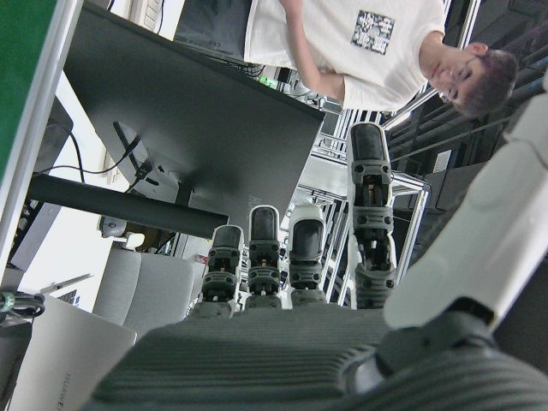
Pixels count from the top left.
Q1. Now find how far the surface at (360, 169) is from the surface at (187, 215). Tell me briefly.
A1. Straight line: 486 mm.

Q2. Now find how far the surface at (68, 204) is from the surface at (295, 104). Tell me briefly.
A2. I'd say 370 mm.

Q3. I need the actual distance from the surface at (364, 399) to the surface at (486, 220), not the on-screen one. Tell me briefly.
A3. Roughly 48 mm in a straight line.

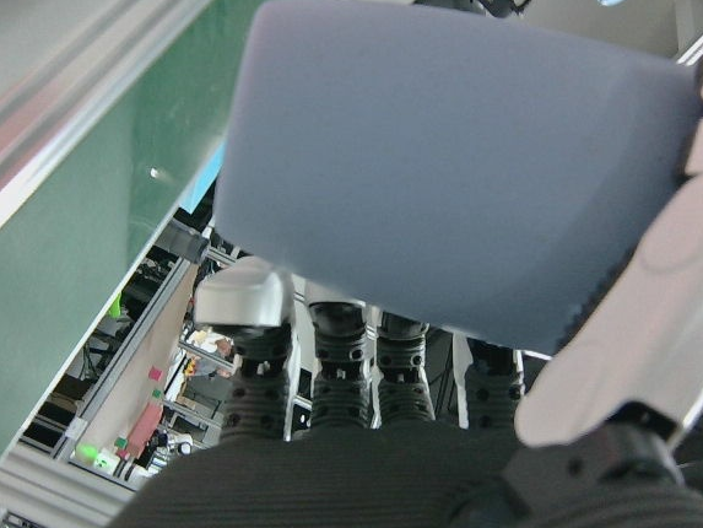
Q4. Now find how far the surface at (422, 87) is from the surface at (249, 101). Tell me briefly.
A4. Straight line: 48 mm.

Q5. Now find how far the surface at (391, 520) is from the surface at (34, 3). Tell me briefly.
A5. I'd say 643 mm.

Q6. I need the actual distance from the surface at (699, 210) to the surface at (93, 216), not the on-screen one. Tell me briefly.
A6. Roughly 409 mm in a straight line.

